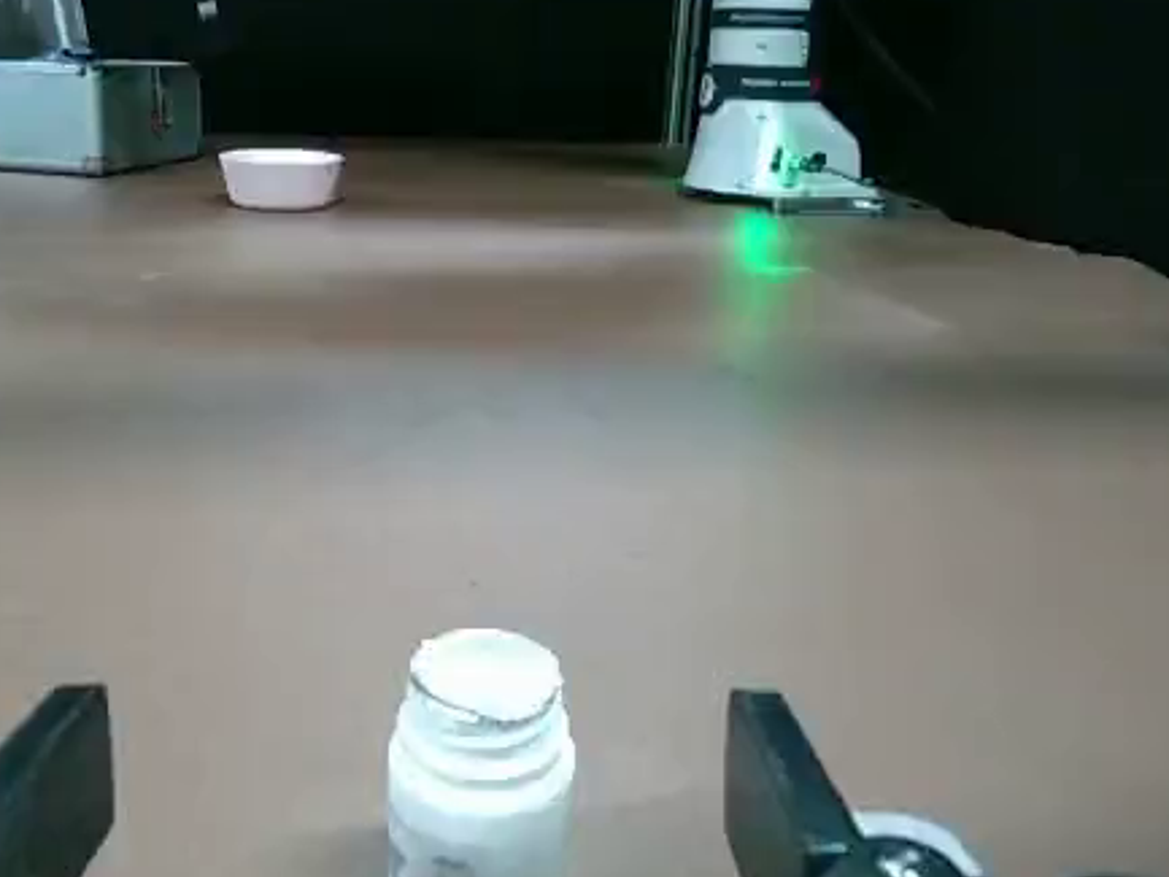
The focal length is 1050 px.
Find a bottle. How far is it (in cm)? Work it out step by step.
Position in the image: (479, 802)
Opposite edges: (386, 807), (570, 811)
Span in the image = sqrt((570 - 386)^2 + (811 - 807)^2) = 184 px
True span: about 3.2 cm
Depth = focal length * true span / span in the image = 1050 * 3.2 / 184 = 18.3 cm
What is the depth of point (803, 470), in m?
0.42
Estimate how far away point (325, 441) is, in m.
0.43
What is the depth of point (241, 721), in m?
0.25
